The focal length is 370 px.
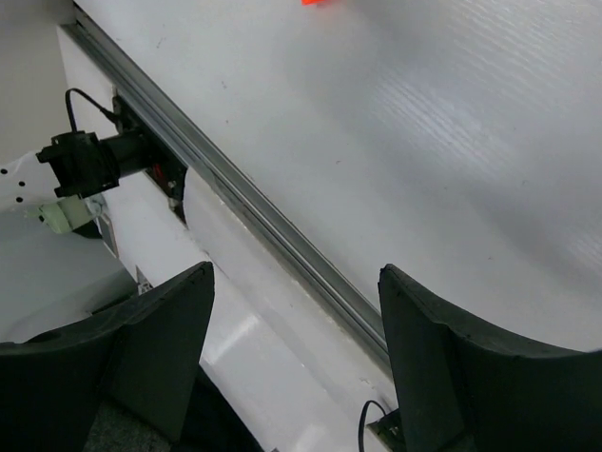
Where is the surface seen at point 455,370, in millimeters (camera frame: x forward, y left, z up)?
(70, -29, -28)

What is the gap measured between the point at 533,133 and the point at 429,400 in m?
0.190

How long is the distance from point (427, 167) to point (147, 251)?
735mm

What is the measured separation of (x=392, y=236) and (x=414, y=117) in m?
0.105

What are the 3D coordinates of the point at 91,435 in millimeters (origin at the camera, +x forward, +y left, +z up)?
(72, 40, -40)

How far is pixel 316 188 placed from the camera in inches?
14.40

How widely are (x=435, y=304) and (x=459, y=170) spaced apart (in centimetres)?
18.1

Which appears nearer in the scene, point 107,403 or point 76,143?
point 107,403

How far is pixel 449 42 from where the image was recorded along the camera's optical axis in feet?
0.732

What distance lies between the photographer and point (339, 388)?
1.606 feet

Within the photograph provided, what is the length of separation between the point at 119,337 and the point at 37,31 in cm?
78.1

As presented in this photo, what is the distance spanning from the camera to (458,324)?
85 millimetres

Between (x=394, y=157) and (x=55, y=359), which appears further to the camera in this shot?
(x=394, y=157)

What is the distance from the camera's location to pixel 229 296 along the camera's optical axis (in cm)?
62.5

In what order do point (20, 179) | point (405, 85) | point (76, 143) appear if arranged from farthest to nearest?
point (76, 143)
point (20, 179)
point (405, 85)

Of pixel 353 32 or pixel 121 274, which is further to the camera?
pixel 121 274

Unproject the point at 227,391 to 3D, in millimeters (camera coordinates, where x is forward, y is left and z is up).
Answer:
(872, 170, -385)

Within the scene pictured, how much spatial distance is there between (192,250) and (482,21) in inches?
21.88

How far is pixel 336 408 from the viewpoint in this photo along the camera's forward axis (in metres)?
0.523

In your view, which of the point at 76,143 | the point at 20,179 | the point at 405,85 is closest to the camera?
the point at 405,85

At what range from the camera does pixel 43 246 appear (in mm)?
2870

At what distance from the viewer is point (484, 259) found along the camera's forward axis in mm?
268

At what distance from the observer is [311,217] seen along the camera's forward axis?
15.31 inches
